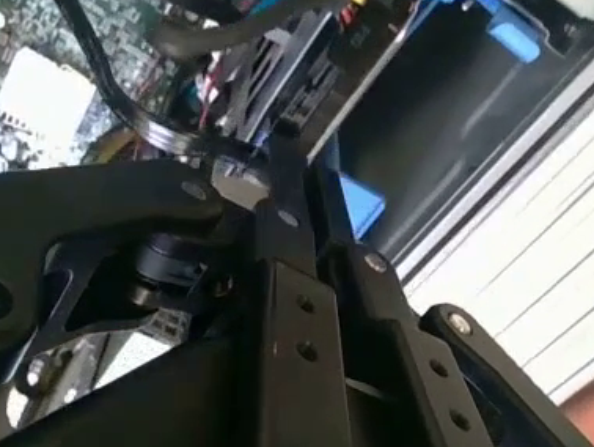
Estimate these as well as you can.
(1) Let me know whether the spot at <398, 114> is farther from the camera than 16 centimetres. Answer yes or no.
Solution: Yes
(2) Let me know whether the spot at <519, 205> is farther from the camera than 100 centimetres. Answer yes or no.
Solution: No
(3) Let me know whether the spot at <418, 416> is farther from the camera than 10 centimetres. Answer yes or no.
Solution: No
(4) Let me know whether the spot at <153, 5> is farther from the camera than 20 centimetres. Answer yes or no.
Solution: Yes
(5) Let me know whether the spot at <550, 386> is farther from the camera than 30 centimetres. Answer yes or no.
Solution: Yes
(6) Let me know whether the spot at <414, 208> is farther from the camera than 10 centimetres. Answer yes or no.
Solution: Yes
